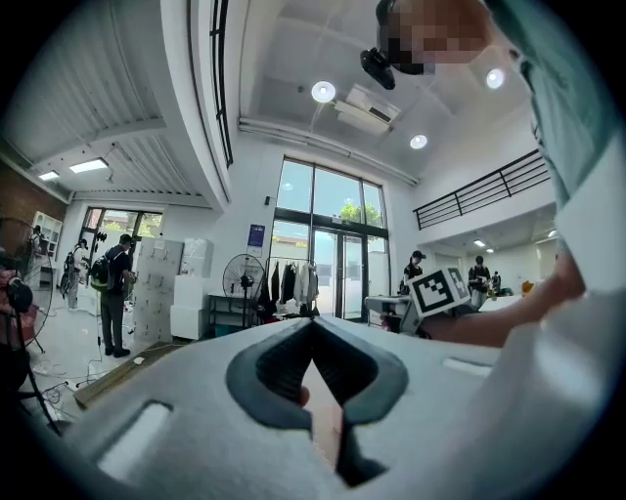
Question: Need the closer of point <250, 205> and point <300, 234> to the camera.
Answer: Going with point <250, 205>.

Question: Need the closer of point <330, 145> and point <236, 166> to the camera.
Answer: Going with point <236, 166>.

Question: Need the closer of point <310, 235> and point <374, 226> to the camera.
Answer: Going with point <310, 235>.

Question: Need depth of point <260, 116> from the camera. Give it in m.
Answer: 3.29 meters, roughly.

